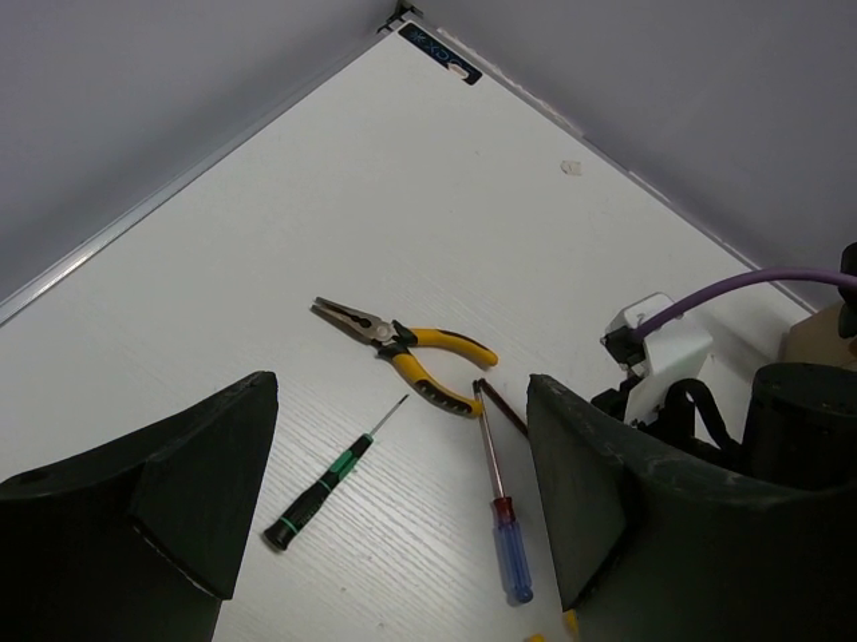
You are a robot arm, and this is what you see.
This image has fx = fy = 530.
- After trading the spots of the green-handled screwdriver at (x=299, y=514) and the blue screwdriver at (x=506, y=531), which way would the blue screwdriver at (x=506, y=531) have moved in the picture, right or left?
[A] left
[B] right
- A
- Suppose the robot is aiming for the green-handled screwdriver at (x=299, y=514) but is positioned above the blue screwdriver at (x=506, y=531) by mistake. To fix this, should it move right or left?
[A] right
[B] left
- B
